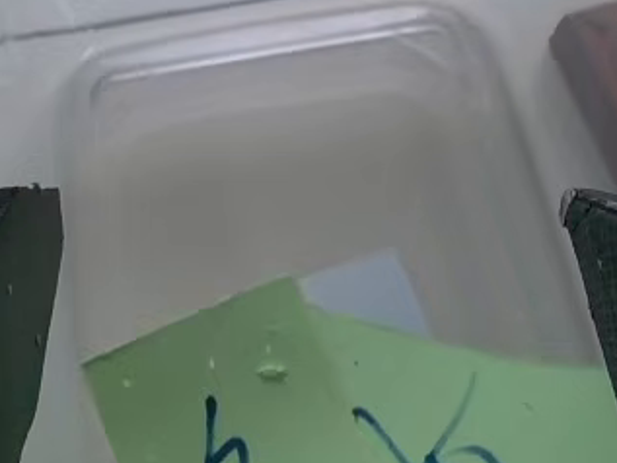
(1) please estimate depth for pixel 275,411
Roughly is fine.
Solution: Approx. 14 cm
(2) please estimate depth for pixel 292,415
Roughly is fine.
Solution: Approx. 14 cm
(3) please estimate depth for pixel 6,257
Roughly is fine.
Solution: Approx. 8 cm
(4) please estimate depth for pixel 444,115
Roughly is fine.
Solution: Approx. 21 cm
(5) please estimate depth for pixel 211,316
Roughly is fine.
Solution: Approx. 14 cm
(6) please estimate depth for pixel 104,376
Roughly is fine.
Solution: Approx. 14 cm
